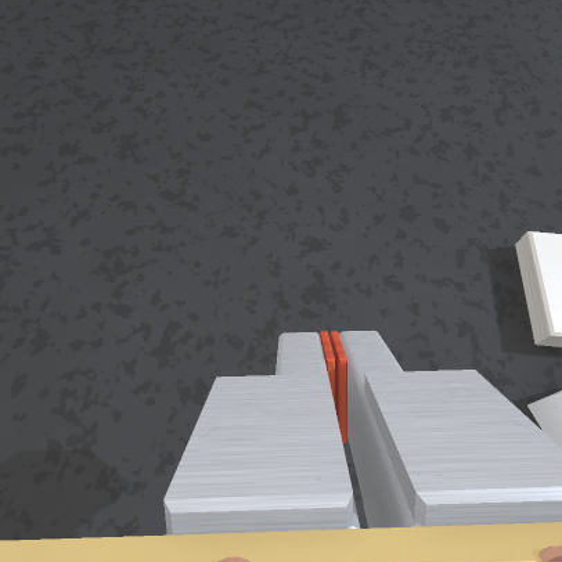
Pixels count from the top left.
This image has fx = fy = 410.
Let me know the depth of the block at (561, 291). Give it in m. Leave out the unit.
0.200
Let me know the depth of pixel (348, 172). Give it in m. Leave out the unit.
0.256
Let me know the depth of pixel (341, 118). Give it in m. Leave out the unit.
0.279
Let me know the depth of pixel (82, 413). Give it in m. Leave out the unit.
0.188
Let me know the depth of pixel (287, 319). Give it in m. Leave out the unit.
0.210
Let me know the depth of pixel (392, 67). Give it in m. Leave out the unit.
0.305
